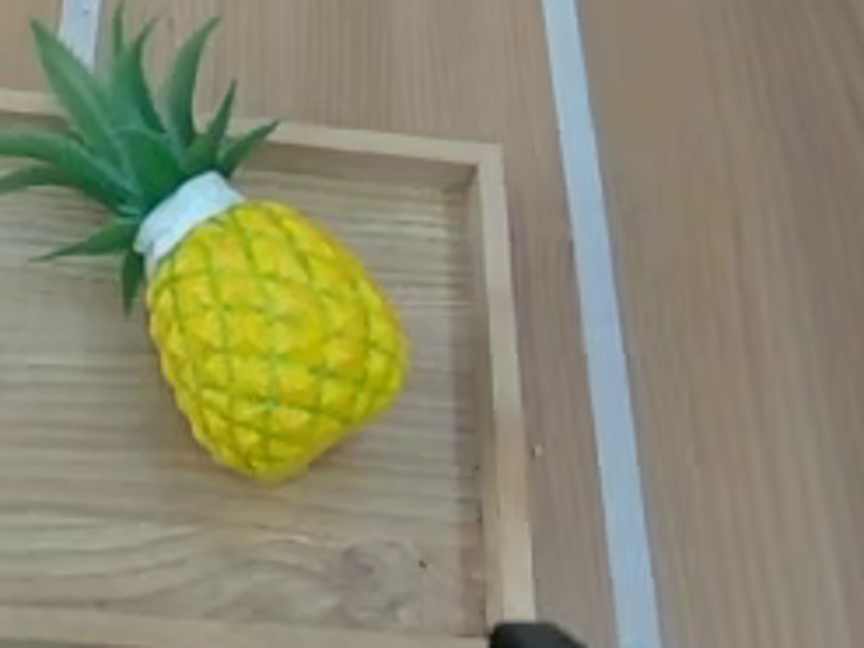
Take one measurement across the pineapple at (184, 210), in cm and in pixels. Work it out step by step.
True span ≈ 12.8 cm
Opposite edges: (36, 40), (368, 420)
Span in pixels = √((368 − 36)² + (420 − 40)²) = 505 px
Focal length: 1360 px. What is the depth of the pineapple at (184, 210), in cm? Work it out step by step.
Depth = focal length × true span ÷ span in pixels = 1360 × 12.8 ÷ 505 = 34.5 cm
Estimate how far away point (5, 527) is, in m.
0.343
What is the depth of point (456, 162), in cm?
40.3
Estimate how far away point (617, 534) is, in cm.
37.5
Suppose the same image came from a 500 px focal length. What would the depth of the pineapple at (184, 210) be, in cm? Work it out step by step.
Depth = focal length × true span ÷ span in pixels = 500 × 12.8 ÷ 505 = 12.7 cm
